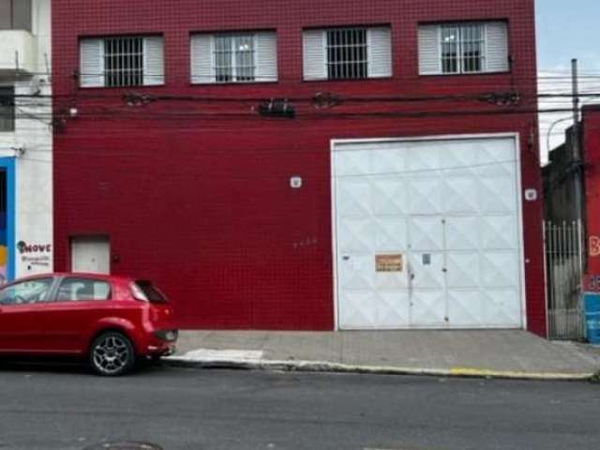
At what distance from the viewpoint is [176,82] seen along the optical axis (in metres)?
17.6

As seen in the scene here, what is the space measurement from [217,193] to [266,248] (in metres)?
1.75

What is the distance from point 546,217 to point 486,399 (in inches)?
453

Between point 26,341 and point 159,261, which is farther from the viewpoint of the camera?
point 159,261

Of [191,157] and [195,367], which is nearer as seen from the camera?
[195,367]

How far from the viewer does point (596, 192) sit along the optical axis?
16469 mm

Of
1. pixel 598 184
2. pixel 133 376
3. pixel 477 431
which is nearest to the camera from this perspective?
pixel 477 431

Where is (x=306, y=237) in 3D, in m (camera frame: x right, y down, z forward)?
(0.14, 0.30, 17.14)

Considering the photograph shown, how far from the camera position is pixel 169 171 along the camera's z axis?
1744 centimetres

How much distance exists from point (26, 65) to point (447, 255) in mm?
10972

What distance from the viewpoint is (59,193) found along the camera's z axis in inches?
695

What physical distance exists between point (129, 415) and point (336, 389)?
10.6ft

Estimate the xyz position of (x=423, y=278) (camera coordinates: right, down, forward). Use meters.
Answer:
(2.85, 1.25, 16.98)

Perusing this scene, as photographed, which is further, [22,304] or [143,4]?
[143,4]

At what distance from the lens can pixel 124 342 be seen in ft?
36.7

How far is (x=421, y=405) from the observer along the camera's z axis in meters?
9.17

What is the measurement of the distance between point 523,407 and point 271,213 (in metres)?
9.14

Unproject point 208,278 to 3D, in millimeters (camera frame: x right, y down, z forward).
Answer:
(-2146, 1266, 17266)

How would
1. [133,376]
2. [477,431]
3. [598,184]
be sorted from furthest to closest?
[598,184] > [133,376] > [477,431]

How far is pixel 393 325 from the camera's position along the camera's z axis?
1692cm

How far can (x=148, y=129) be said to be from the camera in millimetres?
17562

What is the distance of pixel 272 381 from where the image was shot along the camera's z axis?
11102 millimetres

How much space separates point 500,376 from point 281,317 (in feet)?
20.8
